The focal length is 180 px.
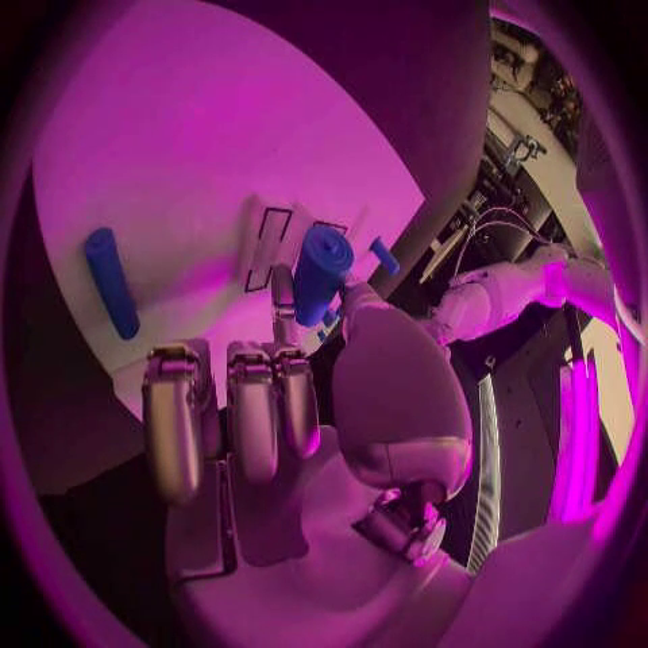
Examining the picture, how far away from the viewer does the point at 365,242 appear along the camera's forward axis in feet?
0.714

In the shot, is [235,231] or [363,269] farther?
[363,269]

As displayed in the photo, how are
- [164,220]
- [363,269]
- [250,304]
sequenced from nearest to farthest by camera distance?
1. [164,220]
2. [250,304]
3. [363,269]

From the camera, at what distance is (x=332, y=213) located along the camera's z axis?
0.478 feet

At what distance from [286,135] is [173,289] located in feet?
0.327

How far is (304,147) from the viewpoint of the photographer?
0.288ft

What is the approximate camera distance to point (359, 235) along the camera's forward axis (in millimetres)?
198

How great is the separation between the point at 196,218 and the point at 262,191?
3.9cm

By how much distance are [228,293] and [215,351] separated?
7.1 centimetres

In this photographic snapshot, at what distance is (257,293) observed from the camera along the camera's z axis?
15.8 centimetres

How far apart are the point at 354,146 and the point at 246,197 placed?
83 millimetres

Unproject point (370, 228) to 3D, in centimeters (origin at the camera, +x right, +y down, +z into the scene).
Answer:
(6.3, -9.2, 20.4)

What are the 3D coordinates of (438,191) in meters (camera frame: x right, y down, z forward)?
(0.229, -0.203, 0.267)

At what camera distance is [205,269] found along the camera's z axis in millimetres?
102

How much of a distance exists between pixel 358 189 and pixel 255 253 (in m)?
0.103

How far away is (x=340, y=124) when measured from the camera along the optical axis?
0.289 ft

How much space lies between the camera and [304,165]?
0.097 m

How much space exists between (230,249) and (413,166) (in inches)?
8.38

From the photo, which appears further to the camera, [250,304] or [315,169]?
[250,304]

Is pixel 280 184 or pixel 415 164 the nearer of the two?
pixel 280 184

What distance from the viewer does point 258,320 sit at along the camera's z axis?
0.191 meters

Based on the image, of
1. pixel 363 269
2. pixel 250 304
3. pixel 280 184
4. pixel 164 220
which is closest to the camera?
pixel 164 220

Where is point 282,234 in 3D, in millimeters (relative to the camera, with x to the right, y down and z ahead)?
(-23, -46, 111)
